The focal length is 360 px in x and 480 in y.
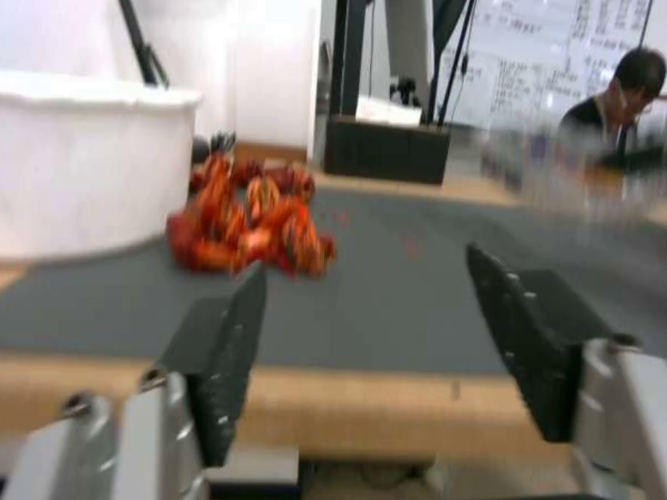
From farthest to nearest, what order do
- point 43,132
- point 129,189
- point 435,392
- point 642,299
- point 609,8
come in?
point 609,8 → point 642,299 → point 129,189 → point 43,132 → point 435,392

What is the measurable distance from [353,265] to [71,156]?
208 millimetres

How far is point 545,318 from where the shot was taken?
0.324 feet

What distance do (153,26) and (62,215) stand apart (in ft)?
1.973

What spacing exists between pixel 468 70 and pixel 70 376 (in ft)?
9.255

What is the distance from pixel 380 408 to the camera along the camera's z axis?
0.172m

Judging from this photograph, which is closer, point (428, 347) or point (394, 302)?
point (428, 347)

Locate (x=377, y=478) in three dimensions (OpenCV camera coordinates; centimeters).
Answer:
(14.1, 54.2, 113.8)

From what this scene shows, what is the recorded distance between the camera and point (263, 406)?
165 millimetres

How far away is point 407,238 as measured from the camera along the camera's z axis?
386 millimetres

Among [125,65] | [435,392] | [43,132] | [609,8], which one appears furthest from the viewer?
[609,8]

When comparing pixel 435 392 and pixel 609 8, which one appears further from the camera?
pixel 609 8

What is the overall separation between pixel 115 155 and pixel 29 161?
0.151 feet

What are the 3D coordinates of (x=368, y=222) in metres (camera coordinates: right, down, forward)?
(0.041, -0.024, 0.424)

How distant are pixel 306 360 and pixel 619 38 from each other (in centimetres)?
329.6

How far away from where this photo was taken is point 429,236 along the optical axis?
0.400 meters

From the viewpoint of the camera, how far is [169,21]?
717 mm

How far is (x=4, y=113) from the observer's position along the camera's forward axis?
206 millimetres

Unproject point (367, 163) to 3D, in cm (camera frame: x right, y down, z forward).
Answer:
(6.2, -11.7, 65.0)

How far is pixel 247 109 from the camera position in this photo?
29.05 inches

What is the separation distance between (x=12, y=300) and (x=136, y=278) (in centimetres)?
6.4

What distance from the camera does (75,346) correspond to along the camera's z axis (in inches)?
7.06

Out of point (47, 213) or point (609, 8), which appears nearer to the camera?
point (47, 213)
